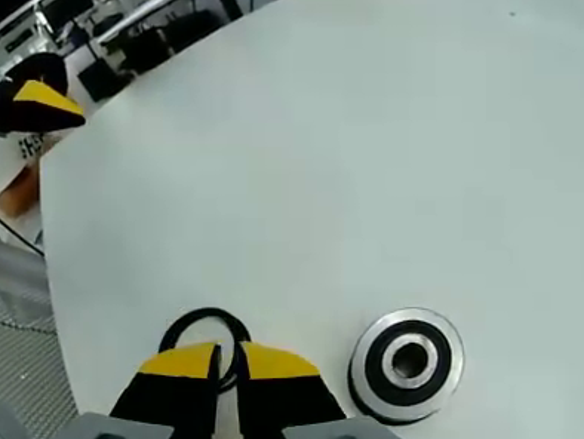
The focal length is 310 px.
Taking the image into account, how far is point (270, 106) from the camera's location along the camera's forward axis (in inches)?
10.34

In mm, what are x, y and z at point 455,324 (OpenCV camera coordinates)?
(72, 45, 117)

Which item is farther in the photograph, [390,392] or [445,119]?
[445,119]

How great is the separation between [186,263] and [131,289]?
4.0 cm

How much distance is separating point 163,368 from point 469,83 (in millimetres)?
274

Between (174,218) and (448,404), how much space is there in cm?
19.2

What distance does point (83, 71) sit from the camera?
2.365m

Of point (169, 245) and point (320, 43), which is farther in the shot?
point (320, 43)

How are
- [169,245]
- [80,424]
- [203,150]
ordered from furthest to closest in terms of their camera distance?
[203,150], [169,245], [80,424]

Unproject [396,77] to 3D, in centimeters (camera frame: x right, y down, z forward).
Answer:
(9.6, -11.8, 24.3)

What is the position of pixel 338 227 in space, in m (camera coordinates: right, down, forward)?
(0.025, 0.005, 0.165)

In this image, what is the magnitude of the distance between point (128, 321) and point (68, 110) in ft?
0.403

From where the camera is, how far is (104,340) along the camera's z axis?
0.491 ft

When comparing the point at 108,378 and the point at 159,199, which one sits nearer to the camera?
the point at 108,378

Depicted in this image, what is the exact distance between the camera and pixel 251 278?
0.520 feet

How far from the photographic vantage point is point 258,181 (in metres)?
0.204

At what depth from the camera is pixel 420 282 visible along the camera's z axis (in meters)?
0.134

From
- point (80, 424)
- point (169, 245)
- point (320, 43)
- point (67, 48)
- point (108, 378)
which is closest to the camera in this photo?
point (80, 424)

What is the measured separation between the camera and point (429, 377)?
0.091 metres

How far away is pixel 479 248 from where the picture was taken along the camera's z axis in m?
0.134

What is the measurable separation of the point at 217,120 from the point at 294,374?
24.1 centimetres

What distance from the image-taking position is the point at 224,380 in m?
0.125

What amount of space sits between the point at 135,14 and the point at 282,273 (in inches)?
21.66
